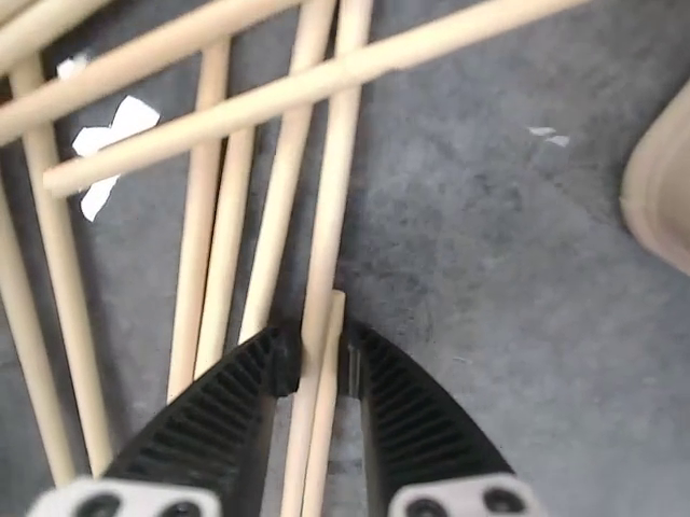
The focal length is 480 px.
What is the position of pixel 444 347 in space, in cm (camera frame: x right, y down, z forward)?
(2.2, 2.2, 12.2)

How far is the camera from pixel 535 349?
0.402ft

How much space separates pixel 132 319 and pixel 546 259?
0.325ft

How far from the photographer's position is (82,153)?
10.0 centimetres

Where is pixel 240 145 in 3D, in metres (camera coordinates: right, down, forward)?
(-0.023, -0.022, 0.097)

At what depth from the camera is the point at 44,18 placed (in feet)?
0.271

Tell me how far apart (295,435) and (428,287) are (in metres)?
0.054

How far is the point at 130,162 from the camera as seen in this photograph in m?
0.099

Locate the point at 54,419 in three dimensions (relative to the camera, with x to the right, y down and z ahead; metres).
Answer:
(-0.079, 0.042, 0.128)

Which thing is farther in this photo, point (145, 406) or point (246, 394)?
point (145, 406)

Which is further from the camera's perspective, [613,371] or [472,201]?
[613,371]

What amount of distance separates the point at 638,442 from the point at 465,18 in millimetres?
122

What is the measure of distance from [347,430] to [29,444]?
0.090 meters

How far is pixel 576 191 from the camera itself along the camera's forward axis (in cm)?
10.4

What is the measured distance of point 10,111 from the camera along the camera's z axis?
0.089 metres

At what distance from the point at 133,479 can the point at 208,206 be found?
0.053 meters

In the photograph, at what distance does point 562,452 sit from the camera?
0.454 feet

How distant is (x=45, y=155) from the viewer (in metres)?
0.097

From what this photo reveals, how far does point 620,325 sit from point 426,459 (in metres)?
0.066

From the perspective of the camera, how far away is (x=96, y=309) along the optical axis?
117mm

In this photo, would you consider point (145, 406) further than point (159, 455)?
Yes

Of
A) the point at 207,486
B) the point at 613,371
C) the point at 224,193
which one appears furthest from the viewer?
the point at 613,371

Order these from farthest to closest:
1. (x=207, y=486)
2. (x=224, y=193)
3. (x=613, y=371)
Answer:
1. (x=613, y=371)
2. (x=224, y=193)
3. (x=207, y=486)
